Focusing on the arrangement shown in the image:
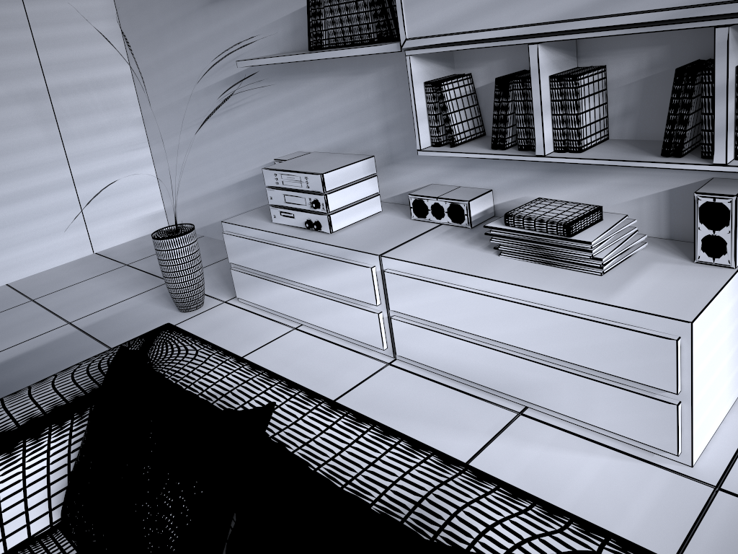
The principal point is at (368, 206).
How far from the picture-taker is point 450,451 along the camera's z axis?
198cm

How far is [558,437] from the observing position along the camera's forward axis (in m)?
1.97

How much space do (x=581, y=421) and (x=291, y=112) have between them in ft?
7.20

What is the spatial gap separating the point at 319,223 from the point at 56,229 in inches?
99.5

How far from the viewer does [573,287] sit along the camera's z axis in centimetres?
194

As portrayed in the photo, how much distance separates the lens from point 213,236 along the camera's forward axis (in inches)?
178

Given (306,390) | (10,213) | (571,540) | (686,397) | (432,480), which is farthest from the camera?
(10,213)

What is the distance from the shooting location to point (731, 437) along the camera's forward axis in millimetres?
1866

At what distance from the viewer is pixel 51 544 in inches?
56.6

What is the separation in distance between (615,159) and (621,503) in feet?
3.21

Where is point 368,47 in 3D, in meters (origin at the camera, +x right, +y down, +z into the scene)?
(0.00, -0.63, 2.54)

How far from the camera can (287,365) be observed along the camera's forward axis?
8.69 ft

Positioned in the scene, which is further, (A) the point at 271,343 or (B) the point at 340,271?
(A) the point at 271,343

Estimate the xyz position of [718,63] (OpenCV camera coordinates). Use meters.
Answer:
(0.92, -0.38, 1.67)

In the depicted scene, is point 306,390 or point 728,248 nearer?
point 306,390

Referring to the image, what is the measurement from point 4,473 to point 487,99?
78.3 inches

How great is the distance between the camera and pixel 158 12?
163 inches

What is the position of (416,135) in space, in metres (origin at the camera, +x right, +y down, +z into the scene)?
(0.19, -0.28, 2.50)

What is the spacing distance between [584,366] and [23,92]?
153 inches

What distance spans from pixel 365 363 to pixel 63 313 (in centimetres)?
197

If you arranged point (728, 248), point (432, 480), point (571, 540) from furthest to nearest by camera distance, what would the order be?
point (728, 248), point (432, 480), point (571, 540)

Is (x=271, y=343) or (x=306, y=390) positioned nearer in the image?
(x=306, y=390)

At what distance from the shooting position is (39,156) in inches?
168
